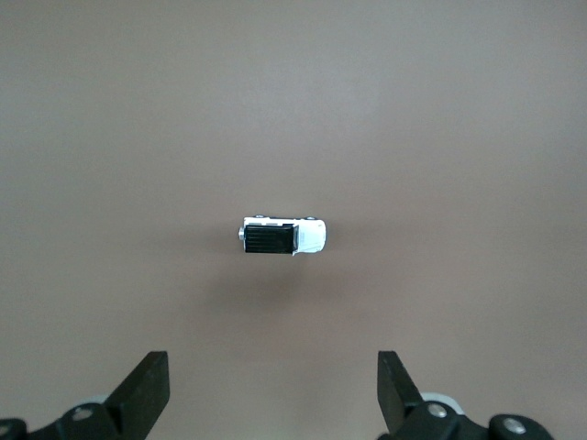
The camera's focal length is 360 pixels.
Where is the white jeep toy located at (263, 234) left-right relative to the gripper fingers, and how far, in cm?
3.8 centimeters to the left

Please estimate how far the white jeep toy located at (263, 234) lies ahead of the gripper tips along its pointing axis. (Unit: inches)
14.1 inches

